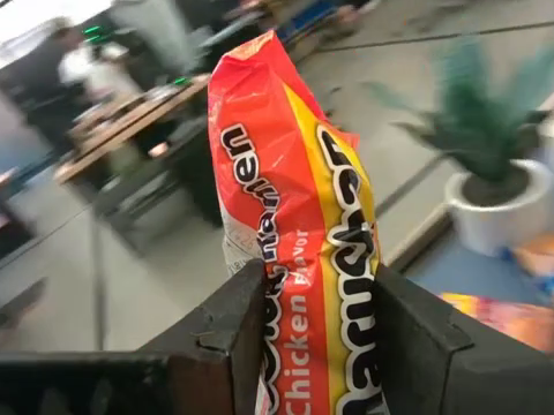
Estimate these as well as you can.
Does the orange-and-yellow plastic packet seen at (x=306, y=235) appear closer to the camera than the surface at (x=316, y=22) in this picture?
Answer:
yes
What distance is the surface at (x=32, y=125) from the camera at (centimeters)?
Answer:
approximately 355.0 cm
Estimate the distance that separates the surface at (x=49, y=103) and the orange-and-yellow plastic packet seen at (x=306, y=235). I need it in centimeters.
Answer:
approximately 414.2 cm
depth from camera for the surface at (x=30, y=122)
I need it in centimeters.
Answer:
approximately 353.4 cm
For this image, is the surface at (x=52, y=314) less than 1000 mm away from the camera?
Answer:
no
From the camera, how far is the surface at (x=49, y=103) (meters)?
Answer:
approximately 3.499 m
